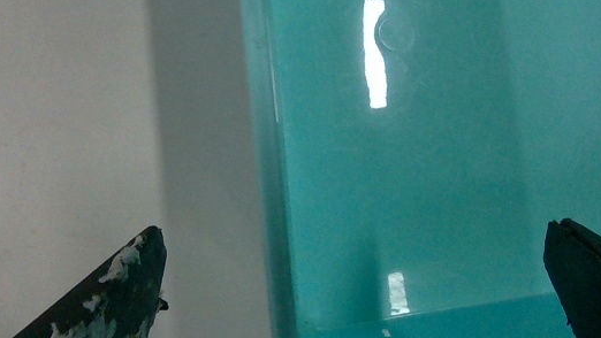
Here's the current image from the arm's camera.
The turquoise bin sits 12.0 cm from the gripper's fingertips.
